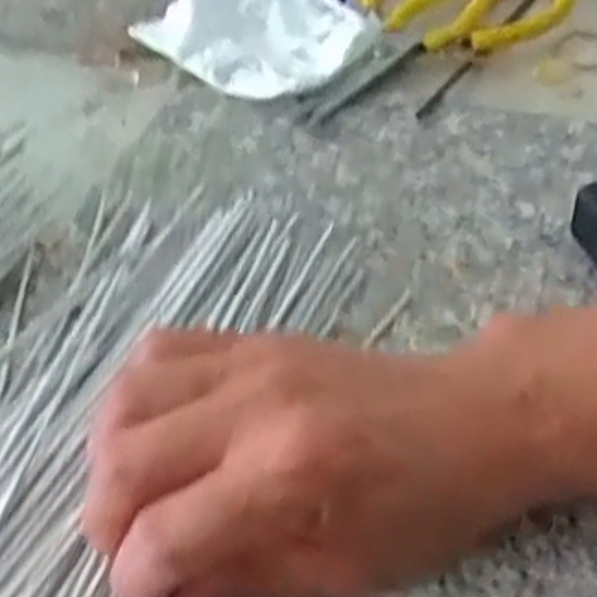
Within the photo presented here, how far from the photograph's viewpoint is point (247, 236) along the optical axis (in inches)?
17.40

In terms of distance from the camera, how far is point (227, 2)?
0.58 m

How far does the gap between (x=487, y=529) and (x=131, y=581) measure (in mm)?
111

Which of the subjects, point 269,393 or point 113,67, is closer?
point 269,393

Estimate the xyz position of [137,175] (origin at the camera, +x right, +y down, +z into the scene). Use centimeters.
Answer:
(-7.3, -5.5, 49.7)

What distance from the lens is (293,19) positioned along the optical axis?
0.58m

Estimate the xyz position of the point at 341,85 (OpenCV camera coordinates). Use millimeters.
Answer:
(21, -101, 528)

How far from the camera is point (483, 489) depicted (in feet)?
1.05

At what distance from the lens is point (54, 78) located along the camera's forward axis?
582mm

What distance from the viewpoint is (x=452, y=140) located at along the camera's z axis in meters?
0.50

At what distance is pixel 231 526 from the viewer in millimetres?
280

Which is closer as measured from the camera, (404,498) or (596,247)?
(404,498)

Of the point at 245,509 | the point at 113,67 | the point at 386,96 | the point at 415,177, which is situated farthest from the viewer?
the point at 113,67

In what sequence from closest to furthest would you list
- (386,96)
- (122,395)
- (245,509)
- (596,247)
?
(245,509)
(122,395)
(596,247)
(386,96)

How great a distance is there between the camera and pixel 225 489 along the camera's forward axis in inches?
10.96

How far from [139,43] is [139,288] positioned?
0.19 m

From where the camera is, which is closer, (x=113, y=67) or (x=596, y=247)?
(x=596, y=247)

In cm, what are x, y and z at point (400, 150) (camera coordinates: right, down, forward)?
(4.6, -6.7, 50.0)

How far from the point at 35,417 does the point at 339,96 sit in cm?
23.4

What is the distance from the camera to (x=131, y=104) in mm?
570

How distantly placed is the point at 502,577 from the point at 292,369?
96 millimetres

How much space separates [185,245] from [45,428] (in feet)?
0.36

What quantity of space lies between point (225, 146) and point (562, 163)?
0.497ft
